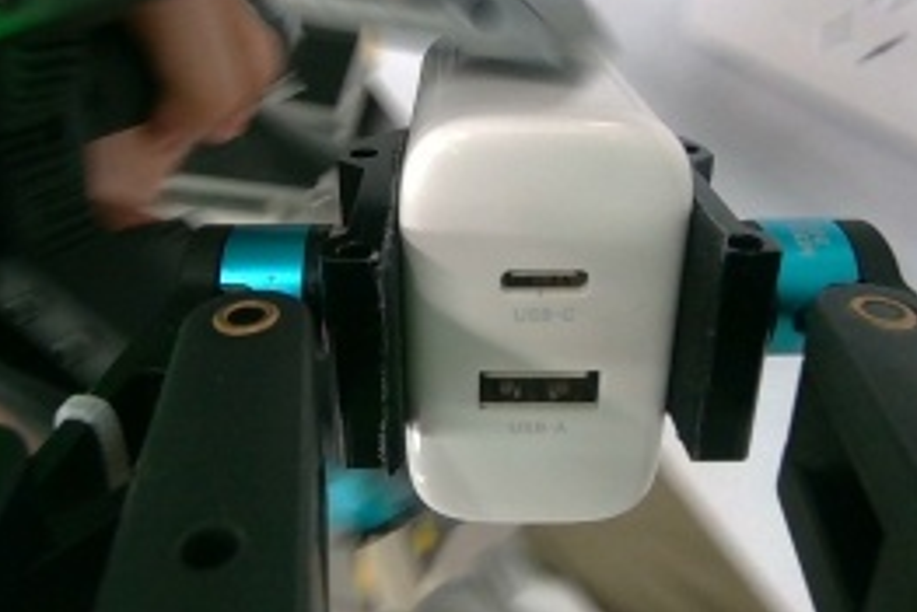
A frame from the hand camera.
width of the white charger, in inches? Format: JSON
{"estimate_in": 1.2}

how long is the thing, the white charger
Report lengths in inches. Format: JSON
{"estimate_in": 2.1}

